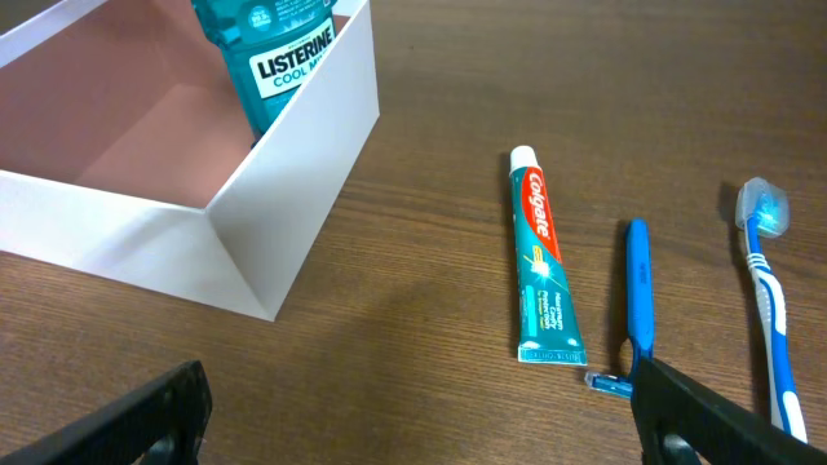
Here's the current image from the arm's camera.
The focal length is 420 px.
1. Which word wrongly describes where the blue-and-white handle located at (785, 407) is relative to the toothpaste tube, right or left?
Left
2. Which direction, left or right, would the toothpaste tube need to go to end up on the other side of the blue-and-white handle as seen by the camera?
Right
3. If this photo were turned upside down, which would then appear higher in it: the toothpaste tube or the blue-and-white handle?
The blue-and-white handle
